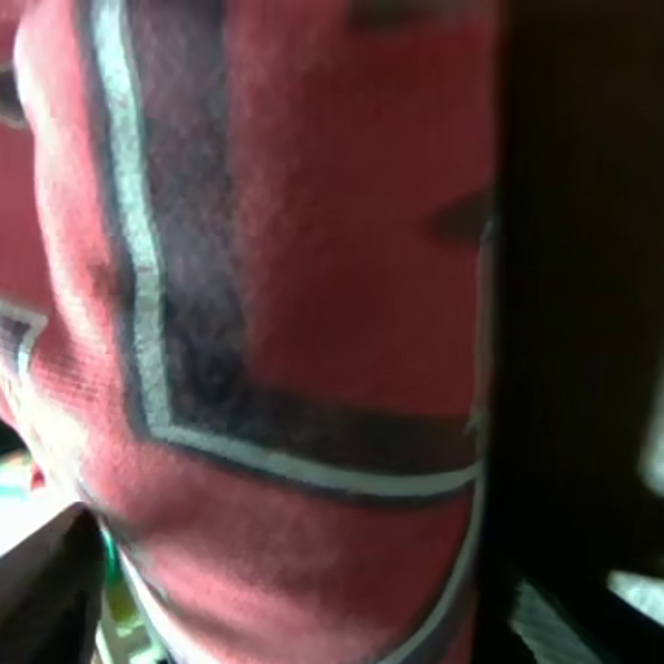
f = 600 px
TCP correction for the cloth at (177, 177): left: 10 mm, up: 60 mm
